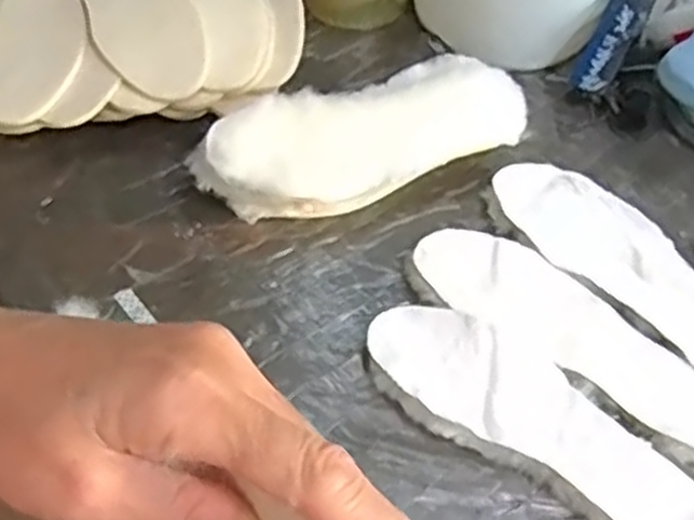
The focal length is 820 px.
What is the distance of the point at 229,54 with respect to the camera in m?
0.694

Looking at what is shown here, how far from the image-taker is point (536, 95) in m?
0.770

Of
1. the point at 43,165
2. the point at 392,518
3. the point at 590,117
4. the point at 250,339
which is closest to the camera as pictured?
the point at 392,518

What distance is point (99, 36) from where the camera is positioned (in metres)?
0.689

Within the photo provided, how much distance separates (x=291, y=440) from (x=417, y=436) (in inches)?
15.62

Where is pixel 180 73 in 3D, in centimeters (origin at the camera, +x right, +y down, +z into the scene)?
(-13.8, -15.1, 68.0)

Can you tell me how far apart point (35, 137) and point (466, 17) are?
387mm

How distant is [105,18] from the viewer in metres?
0.699

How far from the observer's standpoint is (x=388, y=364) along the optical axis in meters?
0.592

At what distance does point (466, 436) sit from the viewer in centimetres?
57.0

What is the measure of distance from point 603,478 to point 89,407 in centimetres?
44.8

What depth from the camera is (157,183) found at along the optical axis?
0.679 meters

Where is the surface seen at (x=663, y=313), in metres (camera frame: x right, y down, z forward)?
(0.240, 0.043, 0.644)

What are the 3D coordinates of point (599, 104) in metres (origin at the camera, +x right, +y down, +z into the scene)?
(0.224, -0.137, 0.774)

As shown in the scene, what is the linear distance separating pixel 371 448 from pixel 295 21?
0.391 metres

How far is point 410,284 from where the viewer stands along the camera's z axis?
641 millimetres

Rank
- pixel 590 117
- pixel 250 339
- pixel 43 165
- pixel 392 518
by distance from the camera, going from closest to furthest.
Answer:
pixel 392 518 → pixel 250 339 → pixel 43 165 → pixel 590 117

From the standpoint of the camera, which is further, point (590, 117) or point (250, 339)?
point (590, 117)

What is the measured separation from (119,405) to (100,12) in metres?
0.584

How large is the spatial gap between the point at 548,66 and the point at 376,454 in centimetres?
41.9

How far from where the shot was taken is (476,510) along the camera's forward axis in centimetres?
55.2

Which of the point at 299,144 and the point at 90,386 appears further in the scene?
the point at 299,144
